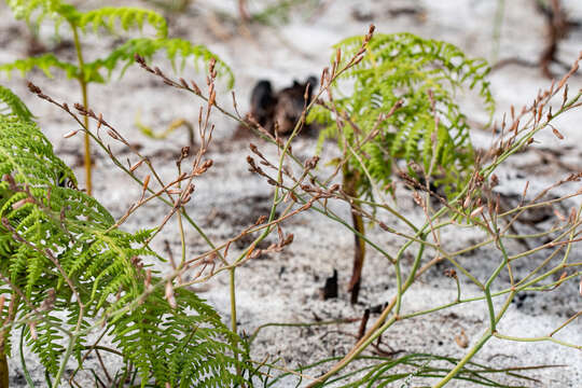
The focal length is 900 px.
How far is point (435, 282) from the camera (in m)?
1.029
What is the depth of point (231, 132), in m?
1.428
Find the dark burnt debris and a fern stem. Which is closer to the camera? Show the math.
Dark burnt debris: at (280, 105), depth ≈ 137.0 cm
Fern stem: at (86, 106), depth ≈ 104.9 cm
Comparison: 104.9 < 137.0
Closer to the camera: fern stem
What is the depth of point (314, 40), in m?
1.807
